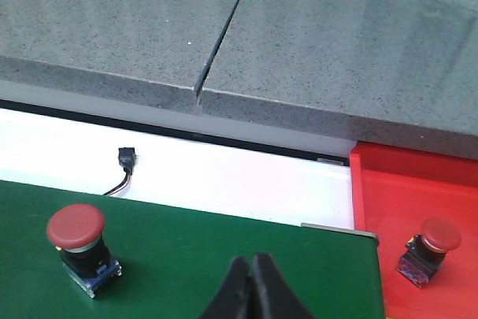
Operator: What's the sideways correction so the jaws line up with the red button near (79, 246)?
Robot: left by 121 mm
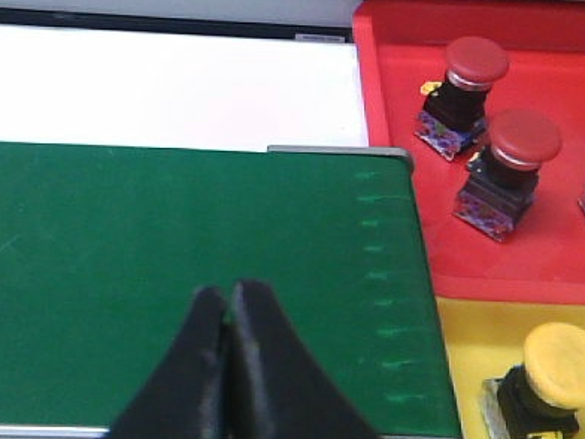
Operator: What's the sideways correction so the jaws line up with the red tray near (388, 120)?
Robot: right by 105 mm
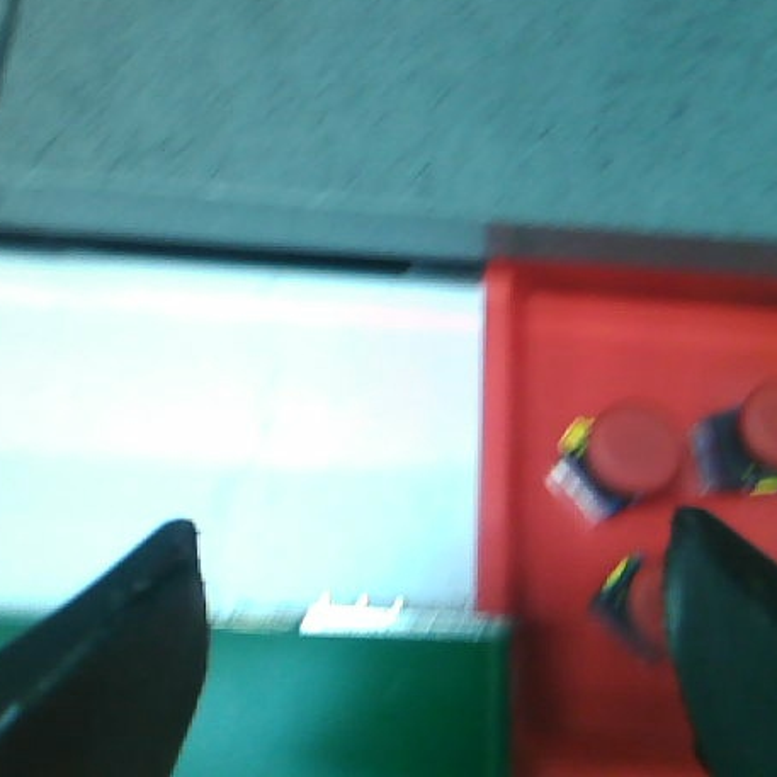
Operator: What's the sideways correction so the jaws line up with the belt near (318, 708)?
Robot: left by 44 mm
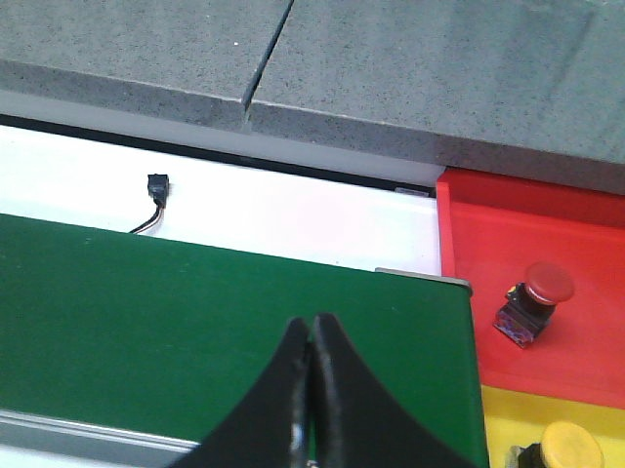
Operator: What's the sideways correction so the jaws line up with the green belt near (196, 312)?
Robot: left by 86 mm
